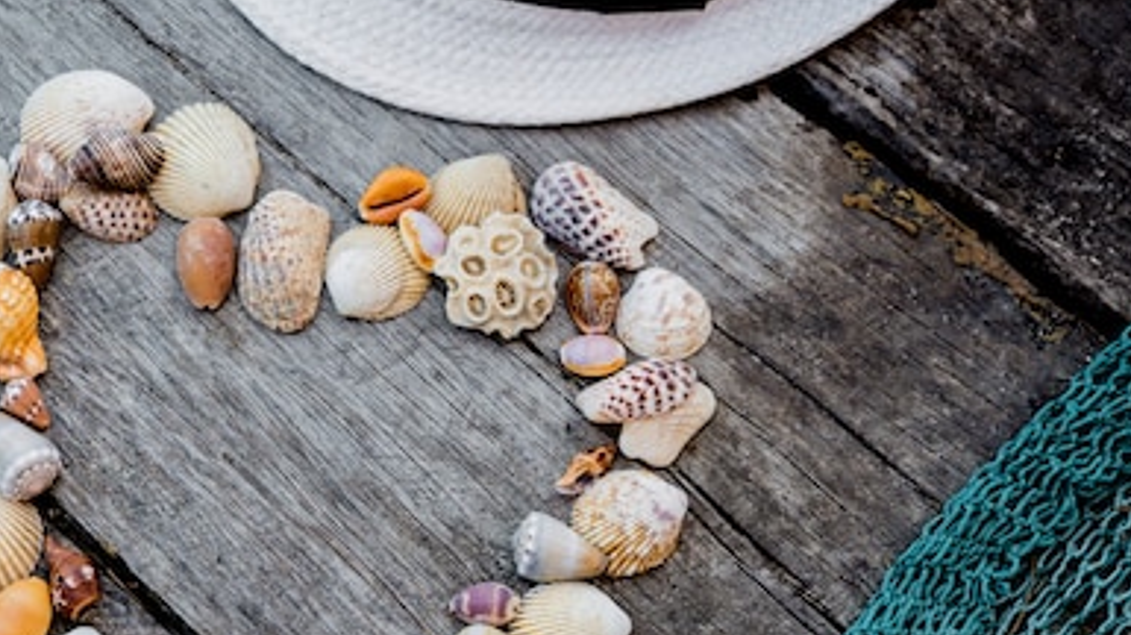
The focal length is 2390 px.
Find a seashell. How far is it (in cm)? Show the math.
Location: (283, 260)
Edges: (274, 330), (292, 192)
Size in pixels = √((292 - 274)² + (330 - 192)²) = 139 px
Physical size ≈ 4.3 cm
Distance from the camera = focal length × physical size / size in pixels = 2390 × 4.3 / 139 = 73.9 cm
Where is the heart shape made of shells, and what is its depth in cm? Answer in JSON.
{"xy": [283, 289], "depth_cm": 73.6}
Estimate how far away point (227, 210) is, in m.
0.751
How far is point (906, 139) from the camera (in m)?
0.770
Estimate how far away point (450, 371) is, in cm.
74.5
